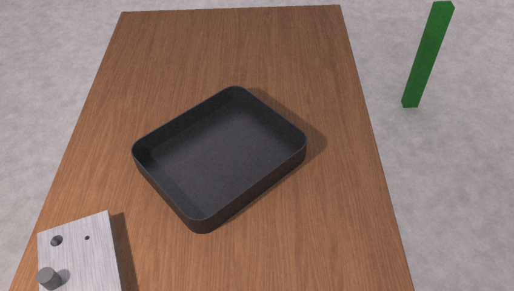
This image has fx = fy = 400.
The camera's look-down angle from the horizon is 49°.
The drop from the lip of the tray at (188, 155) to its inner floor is 40 millimetres.
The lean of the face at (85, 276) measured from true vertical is 90°.
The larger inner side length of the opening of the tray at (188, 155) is 252 millimetres.
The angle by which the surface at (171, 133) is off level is 89°.
